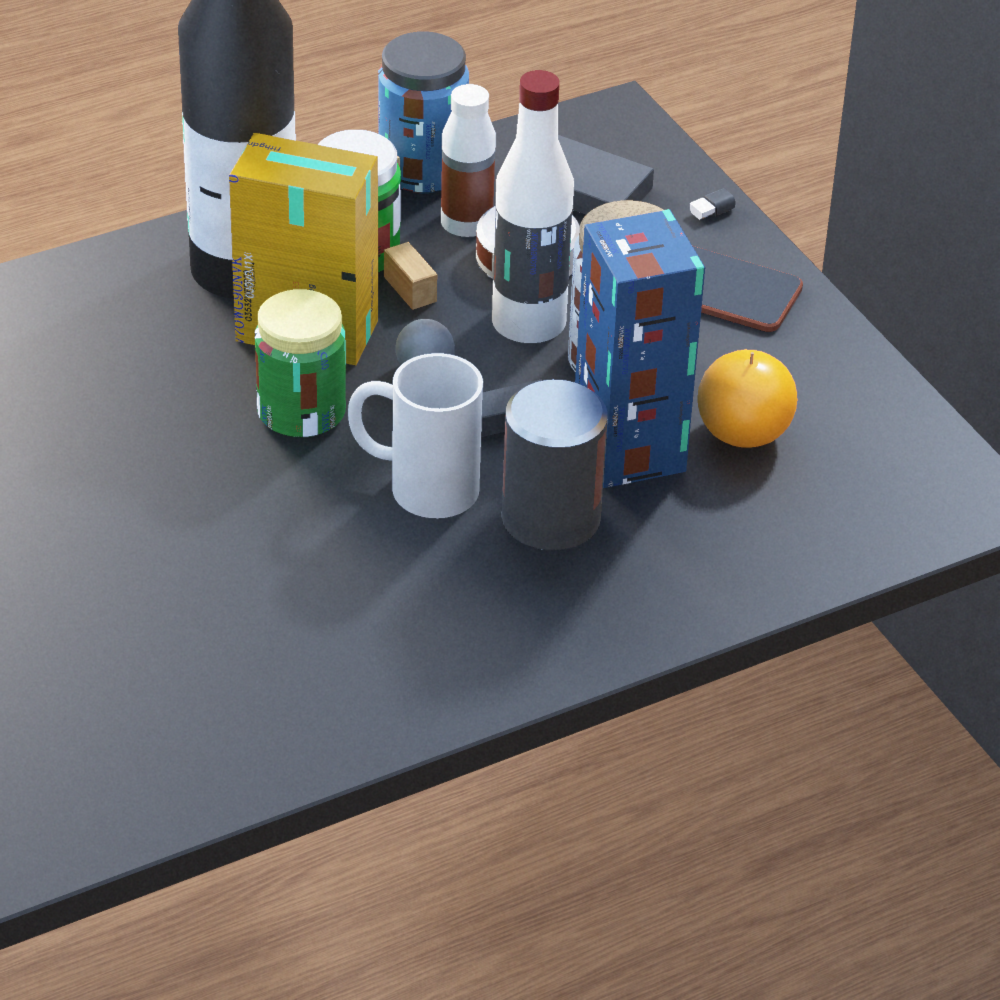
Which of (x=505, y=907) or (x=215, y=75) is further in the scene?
(x=505, y=907)

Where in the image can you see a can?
[553,464]

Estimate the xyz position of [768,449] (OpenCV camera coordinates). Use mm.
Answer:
(207, -39, 2317)

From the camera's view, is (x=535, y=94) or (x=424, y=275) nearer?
(x=535, y=94)

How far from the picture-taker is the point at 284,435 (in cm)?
231.3

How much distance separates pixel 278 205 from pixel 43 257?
27.3 centimetres

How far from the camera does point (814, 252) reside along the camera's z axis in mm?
3575

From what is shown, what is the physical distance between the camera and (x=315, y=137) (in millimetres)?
3718

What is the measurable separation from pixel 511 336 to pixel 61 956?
77.5 cm

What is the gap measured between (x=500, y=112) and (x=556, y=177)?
148.0cm

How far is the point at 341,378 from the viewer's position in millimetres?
2293

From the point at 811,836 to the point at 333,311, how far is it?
0.889m

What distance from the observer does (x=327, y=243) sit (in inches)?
90.63

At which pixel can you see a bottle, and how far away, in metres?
(467, 161), 2.453 metres

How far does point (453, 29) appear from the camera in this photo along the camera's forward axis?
3.903m

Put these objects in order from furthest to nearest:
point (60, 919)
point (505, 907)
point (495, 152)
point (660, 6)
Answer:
1. point (660, 6)
2. point (505, 907)
3. point (495, 152)
4. point (60, 919)

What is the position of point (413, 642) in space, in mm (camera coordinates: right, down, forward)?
(-62, 102, 2152)

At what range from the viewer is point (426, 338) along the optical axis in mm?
2336

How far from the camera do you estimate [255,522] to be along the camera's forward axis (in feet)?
7.349
